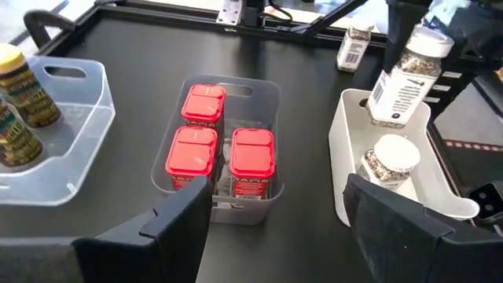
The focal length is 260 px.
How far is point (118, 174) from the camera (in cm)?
34.6
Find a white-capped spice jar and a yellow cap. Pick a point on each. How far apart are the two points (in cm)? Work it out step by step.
White-capped spice jar: at (388, 161), depth ≈ 27.2 cm
Yellow cap: at (12, 60), depth ≈ 30.7 cm
Offset across the image ≈ 45.5 cm
Depth offset = 30.7 - 27.2 = 3.5 cm
Straight-line distance = √(offset across the image² + depth offset²) = √(45.5² + 3.5²) = 45.6 cm
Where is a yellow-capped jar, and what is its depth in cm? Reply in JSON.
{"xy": [25, 94], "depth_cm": 33.2}
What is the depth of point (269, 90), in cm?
37.8
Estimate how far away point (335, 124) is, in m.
0.393
